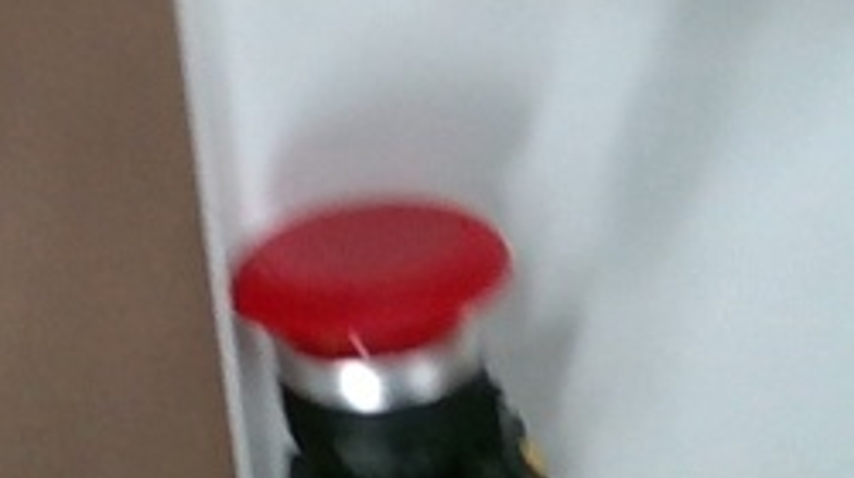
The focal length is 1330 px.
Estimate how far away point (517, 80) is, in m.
0.20
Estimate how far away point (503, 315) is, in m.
0.21
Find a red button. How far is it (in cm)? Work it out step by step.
Pixel: (380, 274)
Endpoints: (233, 295), (507, 261)
Apparent span = sqrt((507 - 233)^2 + (295 - 261)^2) = 276 px
Physical span ≈ 3.8 cm
Depth = focal length * physical span / apparent span = 1330 * 3.8 / 276 = 18.3 cm
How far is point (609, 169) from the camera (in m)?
0.21
